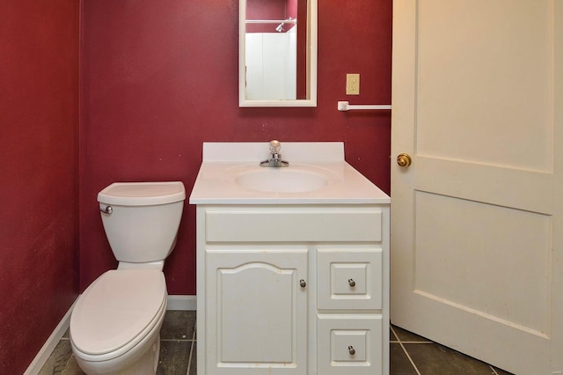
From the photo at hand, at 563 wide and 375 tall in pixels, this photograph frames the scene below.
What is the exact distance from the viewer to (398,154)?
1958 mm

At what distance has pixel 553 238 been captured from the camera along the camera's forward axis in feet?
5.08

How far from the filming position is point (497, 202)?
1687 mm

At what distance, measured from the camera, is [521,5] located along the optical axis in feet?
5.16

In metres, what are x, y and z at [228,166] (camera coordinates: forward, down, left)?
(1.96, -0.09, 0.23)

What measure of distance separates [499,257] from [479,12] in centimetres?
92

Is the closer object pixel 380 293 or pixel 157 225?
pixel 380 293

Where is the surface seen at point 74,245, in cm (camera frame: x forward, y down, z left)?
(208, 27, 96)

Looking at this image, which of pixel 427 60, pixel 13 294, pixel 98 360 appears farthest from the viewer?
pixel 427 60

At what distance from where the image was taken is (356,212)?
141 centimetres

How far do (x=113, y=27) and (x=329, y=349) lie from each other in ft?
5.40

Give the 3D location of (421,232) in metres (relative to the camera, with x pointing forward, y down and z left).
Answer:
(1.92, 0.19, -0.60)

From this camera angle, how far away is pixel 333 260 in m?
1.42

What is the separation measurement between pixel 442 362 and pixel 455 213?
596mm

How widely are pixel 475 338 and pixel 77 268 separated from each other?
1787mm

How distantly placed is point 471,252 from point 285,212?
0.85m

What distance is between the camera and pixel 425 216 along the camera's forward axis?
6.25 ft

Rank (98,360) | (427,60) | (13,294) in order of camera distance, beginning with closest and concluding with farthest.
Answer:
(98,360) → (13,294) → (427,60)

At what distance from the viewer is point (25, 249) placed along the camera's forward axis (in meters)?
1.58

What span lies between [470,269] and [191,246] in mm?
1252

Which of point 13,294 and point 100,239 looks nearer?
point 13,294

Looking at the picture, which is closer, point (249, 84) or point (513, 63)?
point (513, 63)

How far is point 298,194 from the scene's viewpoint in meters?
1.43
